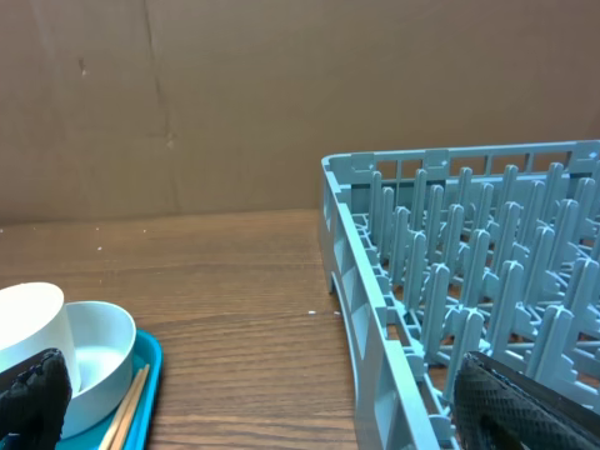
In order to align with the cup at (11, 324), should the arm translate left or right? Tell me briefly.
That's left.
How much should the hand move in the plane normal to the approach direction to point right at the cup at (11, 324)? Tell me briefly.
It's 16.8 cm left and 10.3 cm down.
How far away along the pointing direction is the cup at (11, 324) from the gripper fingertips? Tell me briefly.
14.5 cm ahead.
